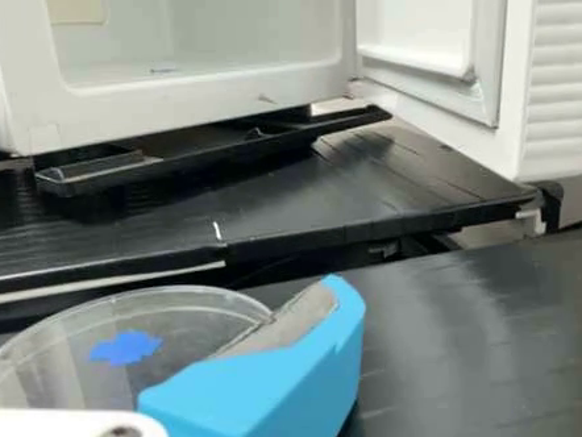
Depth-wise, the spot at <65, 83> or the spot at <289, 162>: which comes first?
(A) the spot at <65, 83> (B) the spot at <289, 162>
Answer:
A
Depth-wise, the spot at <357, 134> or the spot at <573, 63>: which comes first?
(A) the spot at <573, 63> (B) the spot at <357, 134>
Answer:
A
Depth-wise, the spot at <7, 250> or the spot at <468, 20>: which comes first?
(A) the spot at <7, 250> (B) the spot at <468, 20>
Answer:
B
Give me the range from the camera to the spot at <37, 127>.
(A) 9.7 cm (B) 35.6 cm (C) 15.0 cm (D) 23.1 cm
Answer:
B
